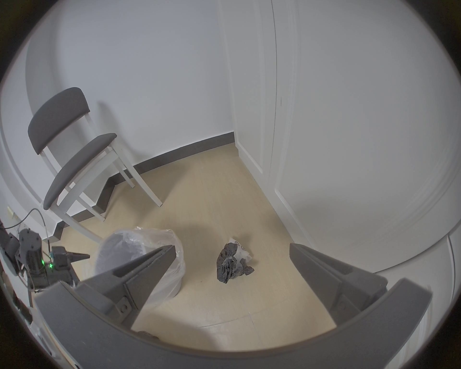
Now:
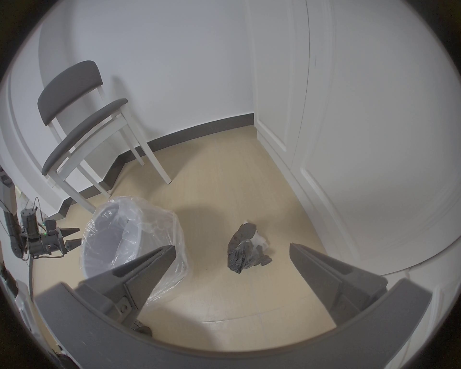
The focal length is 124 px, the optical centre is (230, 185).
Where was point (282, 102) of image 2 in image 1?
[256, 131]
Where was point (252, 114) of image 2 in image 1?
[232, 133]
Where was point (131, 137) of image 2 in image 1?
[119, 160]
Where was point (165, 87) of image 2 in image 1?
[149, 112]
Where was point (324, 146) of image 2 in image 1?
[290, 175]
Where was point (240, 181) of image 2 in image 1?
[224, 200]
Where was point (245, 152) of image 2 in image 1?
[228, 171]
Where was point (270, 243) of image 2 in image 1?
[253, 255]
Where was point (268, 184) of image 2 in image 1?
[249, 202]
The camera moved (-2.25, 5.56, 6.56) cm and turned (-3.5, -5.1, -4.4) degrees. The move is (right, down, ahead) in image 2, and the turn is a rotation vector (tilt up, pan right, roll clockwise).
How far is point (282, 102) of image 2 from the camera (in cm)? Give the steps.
Same point in image 1: (256, 131)
Lens distortion: too large to triangulate
Estimated depth ~ 34.5 cm
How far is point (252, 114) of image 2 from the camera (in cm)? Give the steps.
Same point in image 1: (232, 133)
Lens distortion: too large to triangulate
Estimated depth ~ 82.6 cm
